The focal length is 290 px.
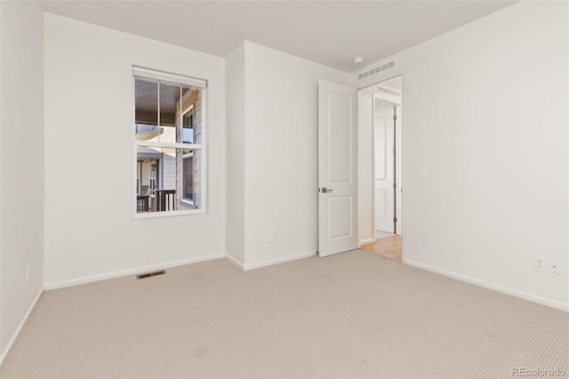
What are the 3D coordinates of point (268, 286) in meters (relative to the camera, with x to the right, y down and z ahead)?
(-0.16, 0.95, 2.84)

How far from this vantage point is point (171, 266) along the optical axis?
11.3 ft

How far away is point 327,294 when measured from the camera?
2660mm

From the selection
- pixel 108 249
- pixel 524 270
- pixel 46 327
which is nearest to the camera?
pixel 46 327

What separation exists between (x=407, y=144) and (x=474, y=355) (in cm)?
236

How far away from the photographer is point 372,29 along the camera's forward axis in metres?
3.04

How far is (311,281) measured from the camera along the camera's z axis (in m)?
2.98

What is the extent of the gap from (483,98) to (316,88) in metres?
1.94

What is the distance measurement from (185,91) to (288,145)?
4.91 ft

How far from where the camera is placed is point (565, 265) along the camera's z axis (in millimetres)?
2340

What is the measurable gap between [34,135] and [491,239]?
13.6 feet

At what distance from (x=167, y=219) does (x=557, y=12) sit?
413cm

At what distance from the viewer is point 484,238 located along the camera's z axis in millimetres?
2832

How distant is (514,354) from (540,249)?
1.19 meters

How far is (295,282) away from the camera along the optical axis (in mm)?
2961

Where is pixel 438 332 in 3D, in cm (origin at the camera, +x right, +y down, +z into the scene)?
(105, 97, 199)

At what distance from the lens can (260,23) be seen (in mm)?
2930

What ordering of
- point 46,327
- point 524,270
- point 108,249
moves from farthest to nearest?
point 108,249
point 524,270
point 46,327

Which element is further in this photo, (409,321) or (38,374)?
(409,321)

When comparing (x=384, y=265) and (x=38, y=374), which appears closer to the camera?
(x=38, y=374)

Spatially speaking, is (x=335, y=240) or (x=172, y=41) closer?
(x=172, y=41)

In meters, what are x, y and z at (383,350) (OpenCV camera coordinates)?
(0.60, 0.98, 1.78)

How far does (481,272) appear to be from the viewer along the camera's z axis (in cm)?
285
